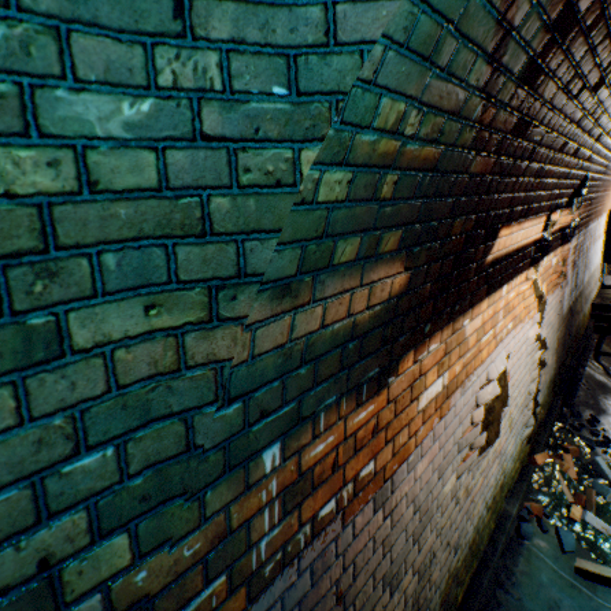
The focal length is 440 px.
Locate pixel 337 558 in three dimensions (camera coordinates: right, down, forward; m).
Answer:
(0.12, 0.92, 1.65)

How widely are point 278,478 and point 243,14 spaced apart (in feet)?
3.78

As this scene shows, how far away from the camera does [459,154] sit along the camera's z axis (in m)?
1.53

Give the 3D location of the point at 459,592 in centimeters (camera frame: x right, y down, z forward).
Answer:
(107, 196, 308)

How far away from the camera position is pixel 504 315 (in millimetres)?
3197

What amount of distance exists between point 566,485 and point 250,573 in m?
4.40

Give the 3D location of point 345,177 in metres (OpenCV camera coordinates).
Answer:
(0.10, -0.32, 1.06)

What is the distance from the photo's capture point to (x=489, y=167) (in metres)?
1.88

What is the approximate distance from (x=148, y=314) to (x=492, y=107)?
1.38 metres

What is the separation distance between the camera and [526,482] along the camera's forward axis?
4.22 m

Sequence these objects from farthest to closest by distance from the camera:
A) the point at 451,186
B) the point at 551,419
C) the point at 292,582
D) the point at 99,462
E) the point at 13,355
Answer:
the point at 551,419
the point at 451,186
the point at 292,582
the point at 99,462
the point at 13,355

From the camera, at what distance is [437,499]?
8.19 ft

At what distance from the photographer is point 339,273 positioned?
125cm

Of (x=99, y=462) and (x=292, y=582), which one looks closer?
(x=99, y=462)

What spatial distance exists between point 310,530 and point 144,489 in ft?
2.37

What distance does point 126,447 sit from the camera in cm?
90

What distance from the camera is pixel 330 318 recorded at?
1.29 meters

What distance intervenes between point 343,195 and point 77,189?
1.94 feet

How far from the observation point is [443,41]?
3.38ft

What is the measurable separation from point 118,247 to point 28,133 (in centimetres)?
23

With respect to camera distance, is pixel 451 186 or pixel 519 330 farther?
pixel 519 330

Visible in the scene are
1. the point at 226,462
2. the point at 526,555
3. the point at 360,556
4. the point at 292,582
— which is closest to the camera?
the point at 226,462

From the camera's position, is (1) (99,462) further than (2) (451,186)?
No
